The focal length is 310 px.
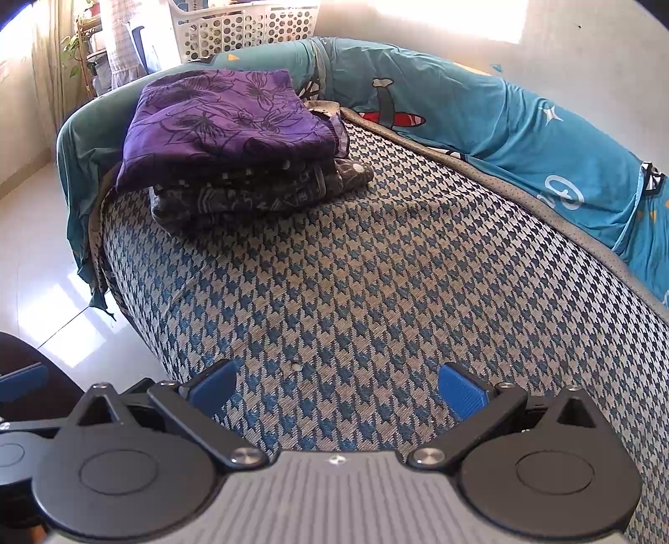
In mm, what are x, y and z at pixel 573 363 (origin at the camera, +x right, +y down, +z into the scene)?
(268, 82, 271)

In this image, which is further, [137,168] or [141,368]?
[141,368]

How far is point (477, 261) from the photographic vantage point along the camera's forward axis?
1.175 feet

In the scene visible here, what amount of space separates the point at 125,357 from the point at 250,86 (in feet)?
2.243

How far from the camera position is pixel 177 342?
0.288m

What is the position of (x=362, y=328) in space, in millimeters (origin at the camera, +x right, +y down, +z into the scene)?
(25, 36, 296)

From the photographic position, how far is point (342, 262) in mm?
348

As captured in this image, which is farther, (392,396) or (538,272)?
(538,272)

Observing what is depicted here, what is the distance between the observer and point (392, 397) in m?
0.255

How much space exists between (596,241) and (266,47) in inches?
27.96

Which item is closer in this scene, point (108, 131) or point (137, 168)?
point (137, 168)

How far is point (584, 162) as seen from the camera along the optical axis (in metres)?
0.350

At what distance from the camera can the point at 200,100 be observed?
1.048ft

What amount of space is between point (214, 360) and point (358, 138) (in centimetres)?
45.6

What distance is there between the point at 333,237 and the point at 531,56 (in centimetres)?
51.3

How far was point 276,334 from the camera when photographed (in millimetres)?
288

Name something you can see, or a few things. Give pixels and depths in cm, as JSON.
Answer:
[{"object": "houndstooth seat cover", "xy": [376, 272], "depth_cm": 34.1}]

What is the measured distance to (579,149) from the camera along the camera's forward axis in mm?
347
